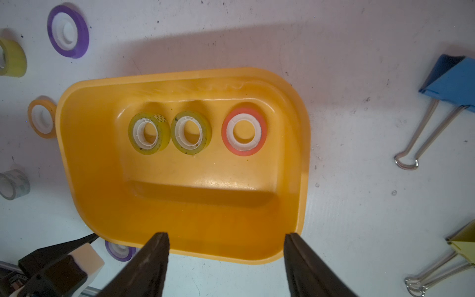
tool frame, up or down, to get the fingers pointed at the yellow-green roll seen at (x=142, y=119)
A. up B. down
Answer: A.
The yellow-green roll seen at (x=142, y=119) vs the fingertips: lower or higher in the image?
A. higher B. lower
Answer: A.
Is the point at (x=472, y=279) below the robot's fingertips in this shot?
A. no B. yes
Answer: B.
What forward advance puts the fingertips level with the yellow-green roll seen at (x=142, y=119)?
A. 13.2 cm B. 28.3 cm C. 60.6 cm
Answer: A.
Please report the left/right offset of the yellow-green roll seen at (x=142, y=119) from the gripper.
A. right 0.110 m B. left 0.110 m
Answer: B.
